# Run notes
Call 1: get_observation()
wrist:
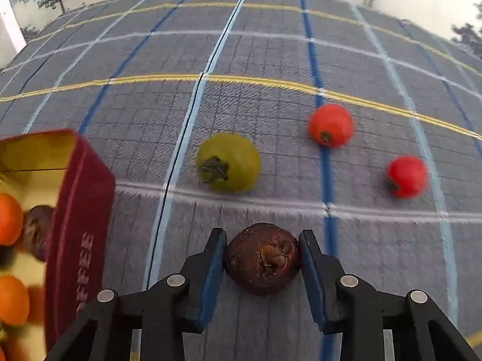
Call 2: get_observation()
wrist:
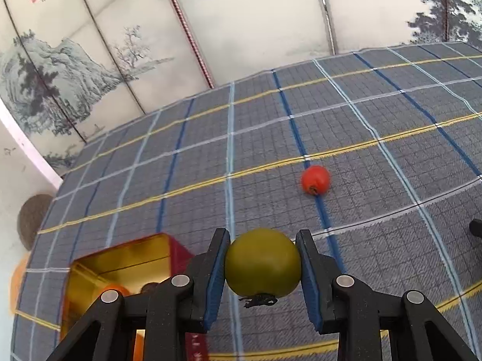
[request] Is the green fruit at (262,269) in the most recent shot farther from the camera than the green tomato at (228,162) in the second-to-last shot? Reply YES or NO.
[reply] NO.
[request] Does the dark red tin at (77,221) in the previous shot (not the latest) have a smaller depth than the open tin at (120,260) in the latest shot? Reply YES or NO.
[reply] YES.
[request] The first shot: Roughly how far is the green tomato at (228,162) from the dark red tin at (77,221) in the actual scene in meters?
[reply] 0.089 m.
